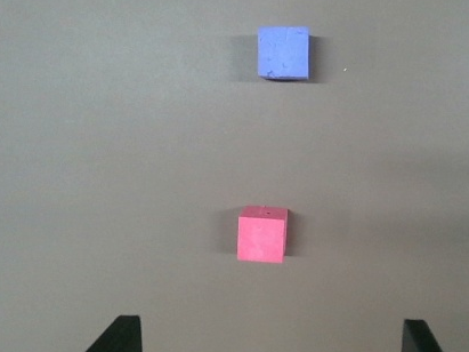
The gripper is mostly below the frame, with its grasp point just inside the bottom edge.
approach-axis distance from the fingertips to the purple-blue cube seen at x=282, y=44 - 0.390 m
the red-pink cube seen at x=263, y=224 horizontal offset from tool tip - left by 0.038 m
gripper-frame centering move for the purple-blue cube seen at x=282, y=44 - left by 0.012 m, up by 0.190 m
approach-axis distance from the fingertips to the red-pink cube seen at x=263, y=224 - 0.406 m
